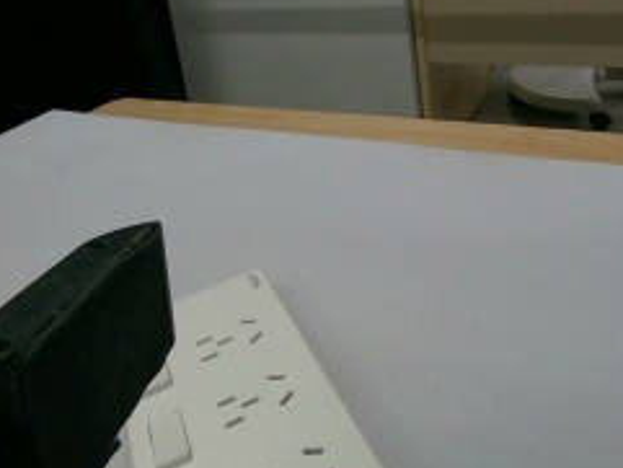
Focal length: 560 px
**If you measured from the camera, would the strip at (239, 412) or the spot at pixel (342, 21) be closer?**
strip at (239, 412)

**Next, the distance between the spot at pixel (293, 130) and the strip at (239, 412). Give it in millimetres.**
389

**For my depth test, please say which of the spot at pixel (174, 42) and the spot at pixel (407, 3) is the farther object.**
spot at pixel (174, 42)

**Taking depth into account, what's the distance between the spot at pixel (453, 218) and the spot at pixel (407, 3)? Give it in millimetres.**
1269

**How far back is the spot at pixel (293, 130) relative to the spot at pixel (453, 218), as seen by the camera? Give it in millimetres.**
214

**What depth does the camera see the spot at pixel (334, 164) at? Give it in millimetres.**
478

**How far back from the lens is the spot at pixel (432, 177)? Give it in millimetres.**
426

